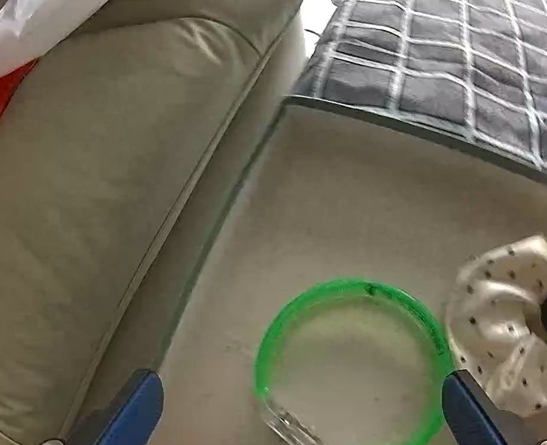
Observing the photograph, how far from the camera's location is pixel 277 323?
0.466 feet

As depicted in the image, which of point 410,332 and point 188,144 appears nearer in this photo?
point 410,332

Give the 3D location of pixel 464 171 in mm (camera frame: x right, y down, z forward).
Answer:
(82, -24, 143)

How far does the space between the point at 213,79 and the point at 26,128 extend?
10.24 inches

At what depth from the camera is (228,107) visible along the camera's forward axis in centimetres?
42.6

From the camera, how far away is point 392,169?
0.157 m

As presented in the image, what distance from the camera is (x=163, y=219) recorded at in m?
0.389

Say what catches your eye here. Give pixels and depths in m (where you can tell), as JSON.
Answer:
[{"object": "sofa", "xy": [61, 175], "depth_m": 0.343}, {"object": "green bangle", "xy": [350, 375]}]

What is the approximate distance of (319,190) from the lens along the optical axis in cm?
16.4

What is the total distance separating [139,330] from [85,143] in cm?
22.4

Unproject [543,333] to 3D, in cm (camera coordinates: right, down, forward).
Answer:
(10.3, 3.9, 10.6)

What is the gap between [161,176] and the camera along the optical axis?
375mm

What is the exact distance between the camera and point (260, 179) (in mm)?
156

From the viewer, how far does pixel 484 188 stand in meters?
0.142

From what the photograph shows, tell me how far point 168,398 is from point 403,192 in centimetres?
13.7

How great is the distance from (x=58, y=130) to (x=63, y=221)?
0.127 m

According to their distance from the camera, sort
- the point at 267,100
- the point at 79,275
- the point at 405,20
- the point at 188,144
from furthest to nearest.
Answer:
the point at 267,100 > the point at 188,144 > the point at 79,275 > the point at 405,20

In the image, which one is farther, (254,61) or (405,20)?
(254,61)
